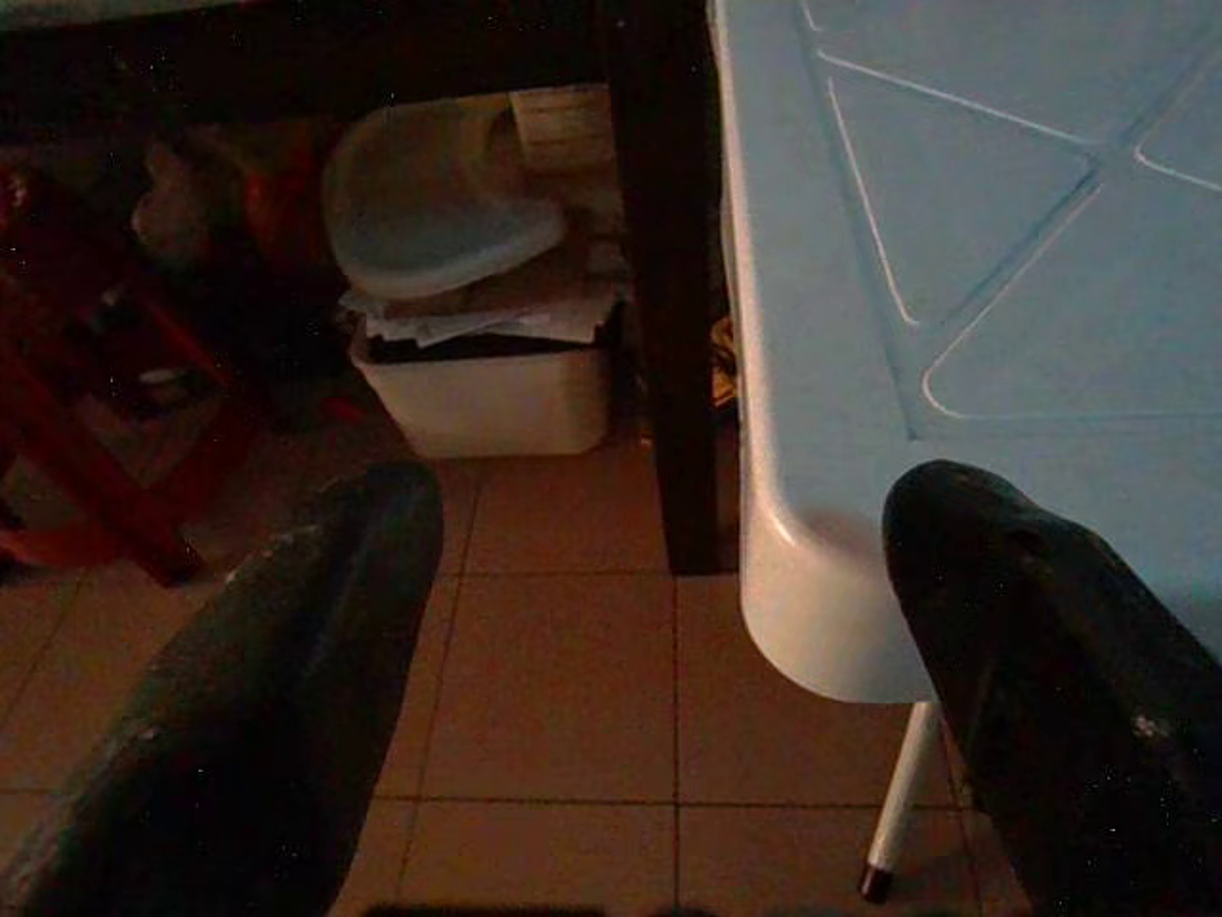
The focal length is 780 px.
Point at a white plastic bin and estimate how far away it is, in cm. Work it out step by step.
Pixel: (541, 402)
Endpoints: (375, 389), (609, 412)
Size in the image = sqrt((609 - 375)^2 + (412 - 389)^2) = 235 px
Actual size: about 27.9 cm
Depth = focal length * actual size / size in the image = 780 * 27.9 / 235 = 92.6 cm
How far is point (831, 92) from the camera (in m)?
0.230
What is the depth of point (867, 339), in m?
0.160
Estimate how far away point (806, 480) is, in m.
0.137
